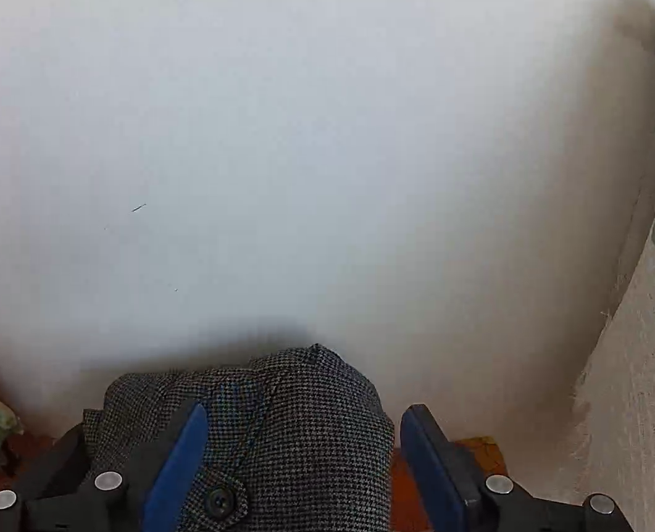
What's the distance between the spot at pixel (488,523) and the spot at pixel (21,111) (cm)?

roughly 27.4 centimetres

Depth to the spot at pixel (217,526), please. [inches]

roughly 5.7 inches

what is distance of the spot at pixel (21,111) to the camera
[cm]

roughly 15.5 centimetres

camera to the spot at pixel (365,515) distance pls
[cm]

roughly 14.3 centimetres

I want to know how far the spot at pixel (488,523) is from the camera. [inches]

roughly 2.4 inches

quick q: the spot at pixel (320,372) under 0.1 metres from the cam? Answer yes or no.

no

